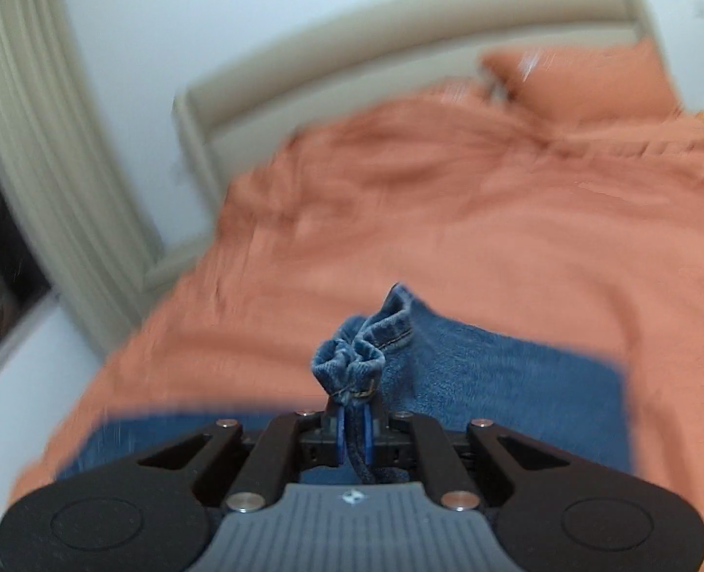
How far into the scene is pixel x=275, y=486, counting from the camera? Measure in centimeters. Approx. 5.9 cm.
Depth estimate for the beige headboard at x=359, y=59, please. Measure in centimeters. Approx. 103.8 cm.
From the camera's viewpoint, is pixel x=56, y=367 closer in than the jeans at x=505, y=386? No.
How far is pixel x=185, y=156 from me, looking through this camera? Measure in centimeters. Approx. 143.4 cm.
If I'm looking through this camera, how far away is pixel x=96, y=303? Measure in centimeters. Approx. 117.9 cm.
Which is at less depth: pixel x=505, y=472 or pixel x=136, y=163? Pixel x=505, y=472.
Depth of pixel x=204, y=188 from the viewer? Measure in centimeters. Approx. 134.3 cm.
